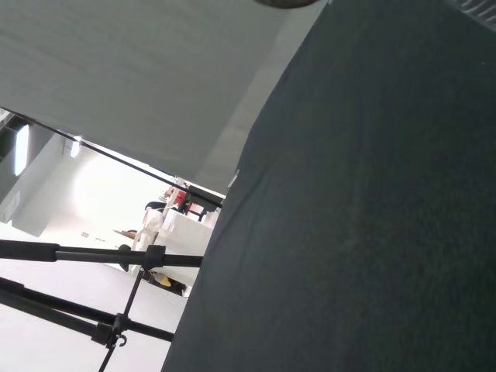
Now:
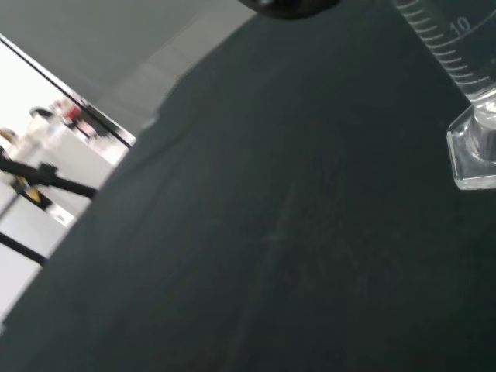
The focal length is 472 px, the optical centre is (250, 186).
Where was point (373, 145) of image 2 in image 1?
[423, 114]
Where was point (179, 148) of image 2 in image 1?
[258, 192]
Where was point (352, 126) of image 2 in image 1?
[399, 105]
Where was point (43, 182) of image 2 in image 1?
[156, 264]
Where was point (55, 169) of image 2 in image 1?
[164, 248]
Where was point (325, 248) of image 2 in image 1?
[397, 235]
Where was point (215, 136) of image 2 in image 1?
[285, 167]
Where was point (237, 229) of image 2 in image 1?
[316, 247]
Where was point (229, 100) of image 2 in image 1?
[291, 130]
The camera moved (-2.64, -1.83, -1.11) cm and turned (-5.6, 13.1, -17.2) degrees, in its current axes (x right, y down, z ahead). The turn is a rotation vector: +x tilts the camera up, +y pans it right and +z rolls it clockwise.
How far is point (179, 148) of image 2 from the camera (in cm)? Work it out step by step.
Same point in image 1: (258, 192)
Lens distortion: small
Without the rotation = (258, 192) rotated by (5.6, -13.1, 17.2) degrees = (155, 132)
Shift in x = 155 - 179 = -24 px
Pixels from centre = 155 - 250 = -95 px
Depth = (focal length * move right - pixels from centre * move ahead) / shift = (472 * (-2.64) - (-95) * (-1.11)) / (-24) = (-1246.08 - 105.45) / (-24) = -1351.53 / (-24) = 56.3 cm
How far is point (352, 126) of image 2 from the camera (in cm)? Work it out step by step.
Same point in image 1: (399, 105)
Lens distortion: small
Without the rotation = (399, 105) rotated by (5.6, -13.1, 17.2) degrees = (313, 93)
Shift in x = 313 - 352 = -39 px
Pixels from centre = 313 - 250 = 63 px
Depth = (focal length * move right - pixels from centre * move ahead) / shift = (472 * (-2.64) - 63 * (-1.11)) / (-39) = (-1246.08 - (-69.93)) / (-39) = -1176.15 / (-39) = 30.2 cm
